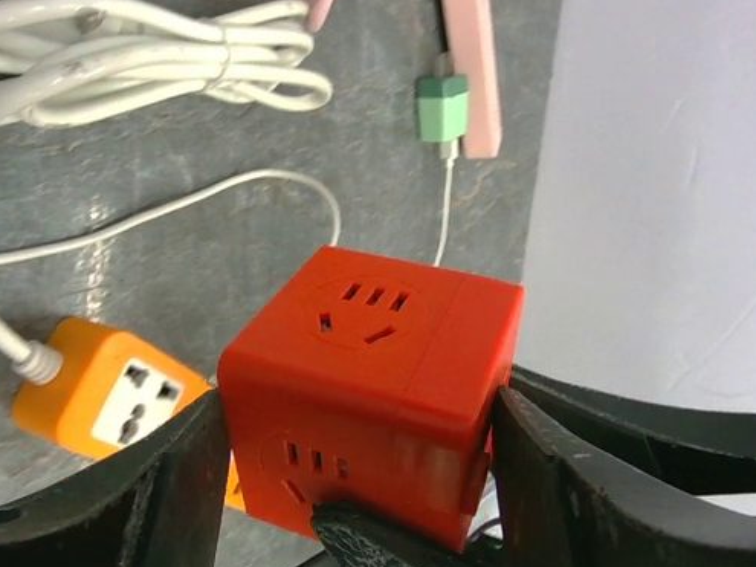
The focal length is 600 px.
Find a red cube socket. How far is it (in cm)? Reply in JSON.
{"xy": [359, 382], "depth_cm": 12.5}
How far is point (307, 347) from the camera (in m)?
0.13
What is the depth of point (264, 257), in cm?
33.8
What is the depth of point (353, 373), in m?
0.13
